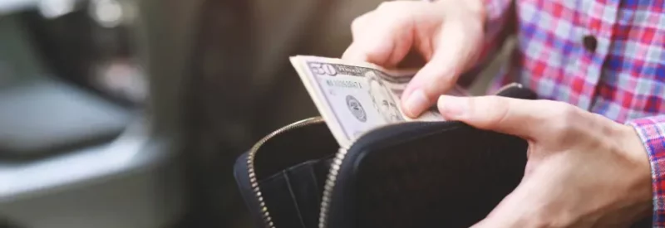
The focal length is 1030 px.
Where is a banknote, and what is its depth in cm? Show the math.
Position in the image: (358, 95)
Edge pixels: (302, 80), (441, 117)
Span in the image = √((441 - 302)² + (117 - 80)²) = 144 px
Actual span ≈ 8.5 cm
Distance = focal length · actual span / span in the image = 1030 · 8.5 / 144 = 60.8 cm
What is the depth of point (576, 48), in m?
0.704
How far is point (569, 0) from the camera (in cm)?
69.5
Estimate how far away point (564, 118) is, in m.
0.581
